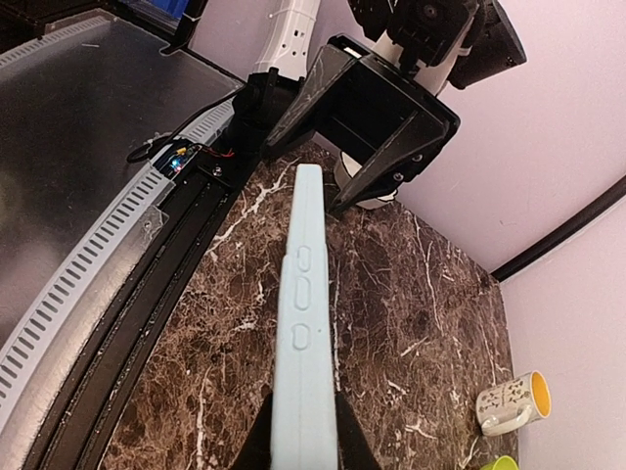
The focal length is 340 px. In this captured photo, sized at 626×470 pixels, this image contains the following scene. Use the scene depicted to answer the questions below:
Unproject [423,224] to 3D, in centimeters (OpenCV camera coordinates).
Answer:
(27.2, -2.5, 73.2)

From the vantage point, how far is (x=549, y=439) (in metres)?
0.47

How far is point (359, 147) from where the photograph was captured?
0.727ft

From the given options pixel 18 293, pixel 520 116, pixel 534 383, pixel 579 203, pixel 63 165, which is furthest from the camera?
pixel 579 203

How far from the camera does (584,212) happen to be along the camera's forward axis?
0.65m

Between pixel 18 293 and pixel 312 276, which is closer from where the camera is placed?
pixel 312 276

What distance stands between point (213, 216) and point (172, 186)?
2.69 inches

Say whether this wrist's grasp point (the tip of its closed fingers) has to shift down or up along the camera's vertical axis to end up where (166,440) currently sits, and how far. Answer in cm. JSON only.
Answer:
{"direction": "down", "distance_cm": 13.5}

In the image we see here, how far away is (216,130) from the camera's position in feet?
1.71

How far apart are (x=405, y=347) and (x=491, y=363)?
0.27m

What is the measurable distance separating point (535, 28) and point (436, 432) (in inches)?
28.55

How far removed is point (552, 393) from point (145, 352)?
2.513 ft

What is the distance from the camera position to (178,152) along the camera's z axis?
44.9cm

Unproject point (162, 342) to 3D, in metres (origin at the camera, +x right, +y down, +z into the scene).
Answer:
(-0.141, 0.107, 0.305)

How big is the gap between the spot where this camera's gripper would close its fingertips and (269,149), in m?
0.12

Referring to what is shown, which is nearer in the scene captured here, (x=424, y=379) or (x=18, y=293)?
(x=18, y=293)

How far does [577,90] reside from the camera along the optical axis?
19.20 inches

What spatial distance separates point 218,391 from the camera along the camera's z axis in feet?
1.01

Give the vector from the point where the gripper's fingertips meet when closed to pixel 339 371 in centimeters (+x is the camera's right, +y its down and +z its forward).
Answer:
(4.6, 11.9, 30.6)

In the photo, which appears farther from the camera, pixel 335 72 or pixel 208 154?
pixel 208 154

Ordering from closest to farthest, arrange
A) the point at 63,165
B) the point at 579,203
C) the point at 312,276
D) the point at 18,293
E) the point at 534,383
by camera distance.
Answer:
the point at 312,276, the point at 18,293, the point at 63,165, the point at 534,383, the point at 579,203

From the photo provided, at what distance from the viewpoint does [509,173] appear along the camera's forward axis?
26.09 inches

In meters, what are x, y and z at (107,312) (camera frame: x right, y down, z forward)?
(-0.193, 0.076, 0.285)

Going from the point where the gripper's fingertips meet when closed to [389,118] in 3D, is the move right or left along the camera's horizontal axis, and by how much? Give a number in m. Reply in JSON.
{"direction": "right", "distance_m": 0.053}

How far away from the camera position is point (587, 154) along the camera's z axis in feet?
1.87

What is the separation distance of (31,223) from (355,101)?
1.127 ft

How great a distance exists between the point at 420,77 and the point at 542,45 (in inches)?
21.27
